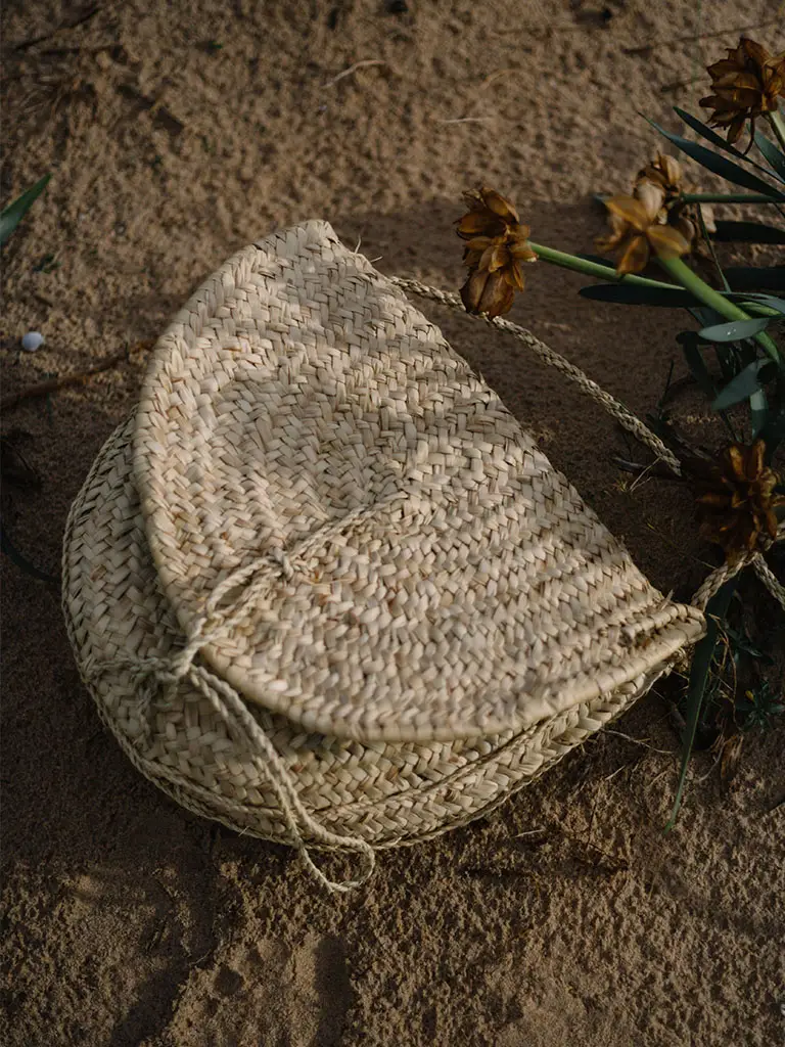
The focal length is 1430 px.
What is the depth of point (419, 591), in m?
0.532
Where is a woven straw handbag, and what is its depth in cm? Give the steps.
Location: (341, 572)
Opposite edges: (164, 336), (514, 786)
Apparent span = sqrt((514 - 164)^2 + (786 - 336)^2) = 570 px
Actual span: about 21.6 cm
Distance = focal length * actual span / apparent span = 1430 * 21.6 / 570 = 54.2 cm
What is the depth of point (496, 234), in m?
0.521
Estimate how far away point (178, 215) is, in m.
0.771
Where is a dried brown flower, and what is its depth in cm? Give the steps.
Location: (492, 253)
Opposite edges: (492, 189), (493, 315)
Apparent span = sqrt((493 - 492)^2 + (315 - 189)^2) = 126 px
Actual span: about 4.6 cm
Distance = focal length * actual span / apparent span = 1430 * 4.6 / 126 = 52.2 cm
